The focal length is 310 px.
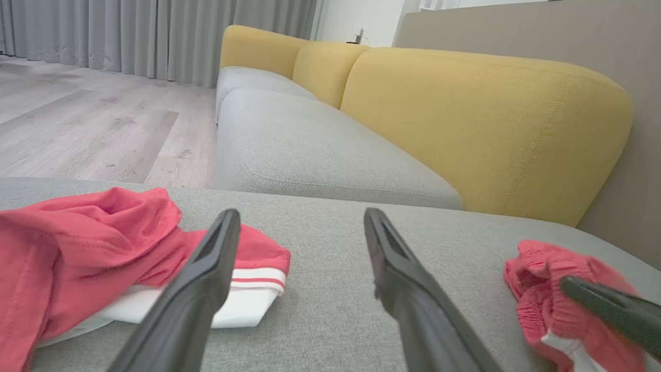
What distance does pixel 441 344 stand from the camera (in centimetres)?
6.5

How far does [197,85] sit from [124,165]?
2436 mm

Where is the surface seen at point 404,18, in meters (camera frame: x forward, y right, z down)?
(1.832, 0.421, -0.950)

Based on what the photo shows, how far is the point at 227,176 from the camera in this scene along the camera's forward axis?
2.196ft

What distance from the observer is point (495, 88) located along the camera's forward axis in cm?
82.5

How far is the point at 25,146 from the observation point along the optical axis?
1.137 m

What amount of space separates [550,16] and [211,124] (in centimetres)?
181.4

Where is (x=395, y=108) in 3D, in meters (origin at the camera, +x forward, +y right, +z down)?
(1.217, 0.244, -0.293)

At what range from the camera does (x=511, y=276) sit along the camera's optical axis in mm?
339

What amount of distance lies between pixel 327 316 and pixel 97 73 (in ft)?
11.790

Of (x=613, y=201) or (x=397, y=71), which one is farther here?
(x=397, y=71)

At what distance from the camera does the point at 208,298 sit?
0.073 metres

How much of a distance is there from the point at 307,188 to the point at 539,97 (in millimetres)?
555

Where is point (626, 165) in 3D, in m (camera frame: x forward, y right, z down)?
(0.813, 0.734, -0.051)

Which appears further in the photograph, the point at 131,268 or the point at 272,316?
the point at 272,316

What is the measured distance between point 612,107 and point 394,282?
35.86 inches

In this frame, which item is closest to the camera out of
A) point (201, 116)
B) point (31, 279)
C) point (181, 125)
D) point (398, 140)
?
point (31, 279)

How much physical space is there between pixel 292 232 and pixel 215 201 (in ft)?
0.354

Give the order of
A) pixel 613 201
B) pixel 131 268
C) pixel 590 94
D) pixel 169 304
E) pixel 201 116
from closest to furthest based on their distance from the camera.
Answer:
pixel 169 304 → pixel 131 268 → pixel 590 94 → pixel 613 201 → pixel 201 116

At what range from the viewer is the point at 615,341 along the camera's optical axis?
0.656ft

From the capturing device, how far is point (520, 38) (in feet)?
3.747

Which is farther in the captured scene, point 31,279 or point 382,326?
point 382,326

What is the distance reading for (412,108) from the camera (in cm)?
111.8
